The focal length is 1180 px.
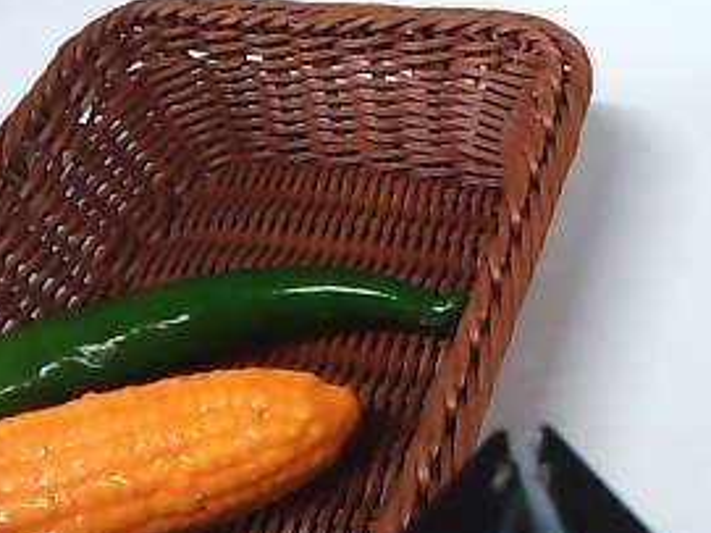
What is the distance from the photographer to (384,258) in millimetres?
416

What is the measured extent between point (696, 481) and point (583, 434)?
0.04 m

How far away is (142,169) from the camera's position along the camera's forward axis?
0.46m

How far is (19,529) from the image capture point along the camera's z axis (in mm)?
327

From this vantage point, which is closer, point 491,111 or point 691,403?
point 691,403

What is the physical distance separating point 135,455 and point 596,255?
17.2cm

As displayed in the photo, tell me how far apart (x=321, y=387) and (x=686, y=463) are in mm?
112

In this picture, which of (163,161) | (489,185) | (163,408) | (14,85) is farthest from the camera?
(14,85)

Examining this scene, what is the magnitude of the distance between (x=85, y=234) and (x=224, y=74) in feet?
0.26

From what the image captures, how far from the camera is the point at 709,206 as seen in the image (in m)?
0.41

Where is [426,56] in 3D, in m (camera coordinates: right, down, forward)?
(0.024, -0.073, 0.411)

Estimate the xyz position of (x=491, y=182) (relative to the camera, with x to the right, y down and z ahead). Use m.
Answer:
(0.049, -0.030, 0.425)

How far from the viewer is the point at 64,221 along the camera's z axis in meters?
0.43

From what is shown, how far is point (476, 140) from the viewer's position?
0.42 m

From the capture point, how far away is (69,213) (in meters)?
0.43

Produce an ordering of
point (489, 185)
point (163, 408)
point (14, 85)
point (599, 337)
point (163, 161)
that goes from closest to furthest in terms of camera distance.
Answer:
1. point (163, 408)
2. point (599, 337)
3. point (489, 185)
4. point (163, 161)
5. point (14, 85)

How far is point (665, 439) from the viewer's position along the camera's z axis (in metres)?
0.36

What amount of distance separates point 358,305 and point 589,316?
79mm

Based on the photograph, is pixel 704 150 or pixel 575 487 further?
pixel 704 150

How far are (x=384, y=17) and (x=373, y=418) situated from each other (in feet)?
0.46

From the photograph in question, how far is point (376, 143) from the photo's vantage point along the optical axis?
1.448 feet

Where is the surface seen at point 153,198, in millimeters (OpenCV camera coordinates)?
(-74, -26, 457)
